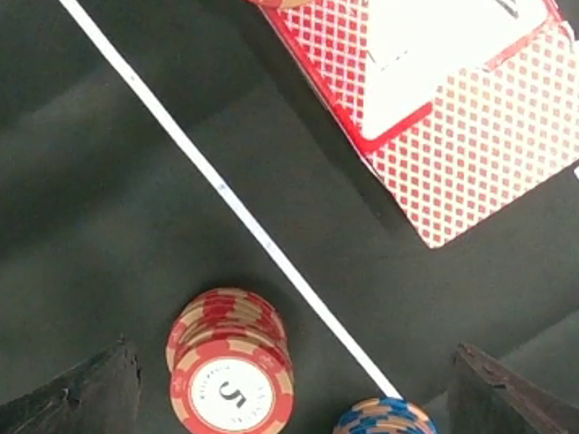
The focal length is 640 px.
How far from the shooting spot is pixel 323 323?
224 mm

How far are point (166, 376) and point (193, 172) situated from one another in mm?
78

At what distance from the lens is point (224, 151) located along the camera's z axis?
0.212 m

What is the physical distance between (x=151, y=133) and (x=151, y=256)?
43mm

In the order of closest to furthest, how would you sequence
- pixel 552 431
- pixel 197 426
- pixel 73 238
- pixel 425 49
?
pixel 552 431 → pixel 425 49 → pixel 197 426 → pixel 73 238

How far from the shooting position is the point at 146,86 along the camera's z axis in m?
0.209

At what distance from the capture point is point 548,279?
214 mm

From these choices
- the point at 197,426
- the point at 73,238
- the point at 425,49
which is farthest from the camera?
the point at 73,238

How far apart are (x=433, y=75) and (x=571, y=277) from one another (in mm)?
88

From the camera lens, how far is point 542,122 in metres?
0.183

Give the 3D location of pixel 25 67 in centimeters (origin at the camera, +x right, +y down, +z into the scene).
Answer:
(-8.5, -4.8, 21.0)

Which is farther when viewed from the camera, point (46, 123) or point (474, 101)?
point (46, 123)

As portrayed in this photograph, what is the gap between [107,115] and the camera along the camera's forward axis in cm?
21.2

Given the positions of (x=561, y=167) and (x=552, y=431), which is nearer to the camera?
(x=552, y=431)

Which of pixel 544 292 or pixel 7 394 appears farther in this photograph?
pixel 7 394

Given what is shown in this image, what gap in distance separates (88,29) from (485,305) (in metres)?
0.159

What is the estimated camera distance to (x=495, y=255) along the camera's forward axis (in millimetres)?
213

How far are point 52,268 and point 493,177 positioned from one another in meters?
0.153

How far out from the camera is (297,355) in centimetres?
22.7

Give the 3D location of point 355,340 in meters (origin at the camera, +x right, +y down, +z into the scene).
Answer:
(0.024, 0.044, 0.224)

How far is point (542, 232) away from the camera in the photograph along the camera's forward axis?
0.210 m

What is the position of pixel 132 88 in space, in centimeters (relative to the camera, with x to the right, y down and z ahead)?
(-5.1, -4.1, 20.9)

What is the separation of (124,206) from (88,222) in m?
0.014
